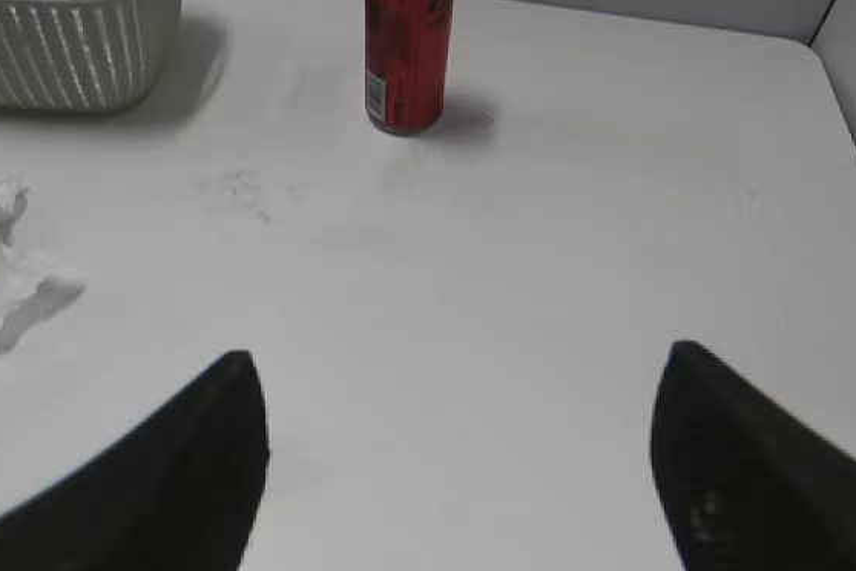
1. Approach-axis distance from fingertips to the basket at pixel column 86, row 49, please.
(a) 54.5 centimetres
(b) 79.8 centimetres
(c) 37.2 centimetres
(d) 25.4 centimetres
c
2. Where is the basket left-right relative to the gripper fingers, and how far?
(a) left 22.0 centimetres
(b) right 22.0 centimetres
a
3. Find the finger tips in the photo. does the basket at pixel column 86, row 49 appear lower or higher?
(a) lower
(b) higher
b
